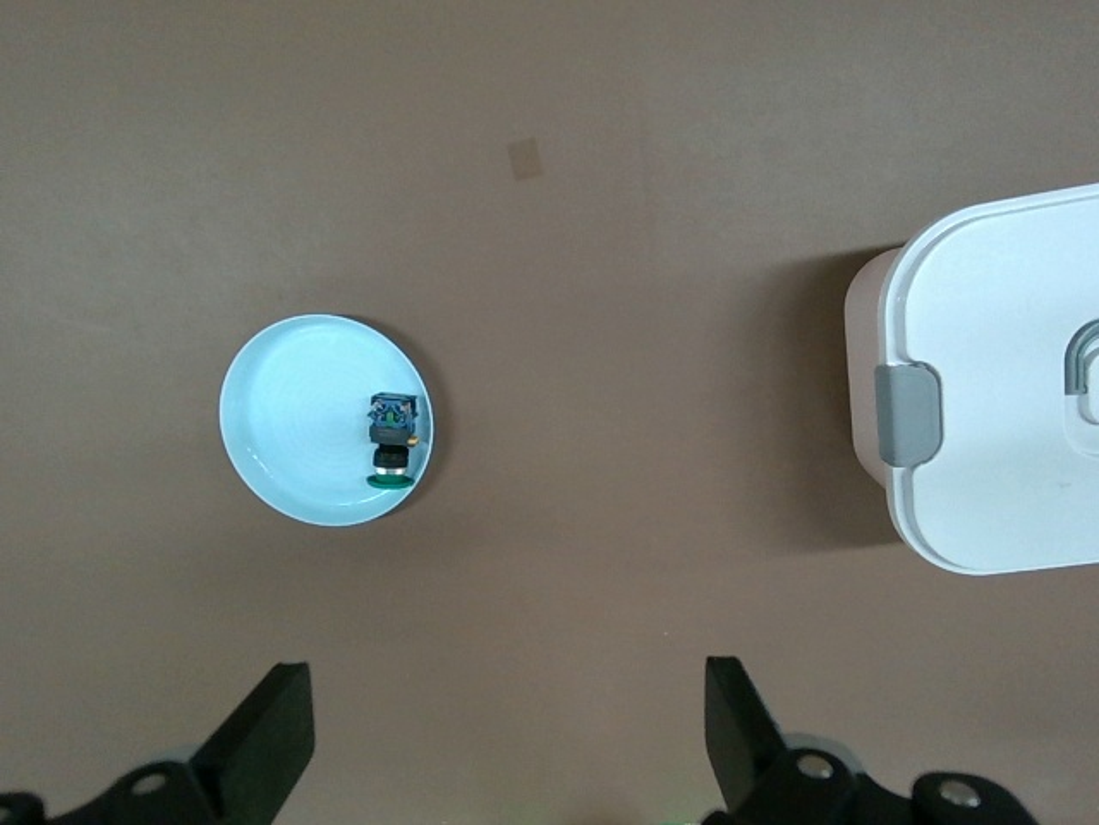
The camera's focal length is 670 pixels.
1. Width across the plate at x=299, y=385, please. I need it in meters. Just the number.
0.184
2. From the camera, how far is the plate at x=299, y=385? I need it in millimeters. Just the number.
577
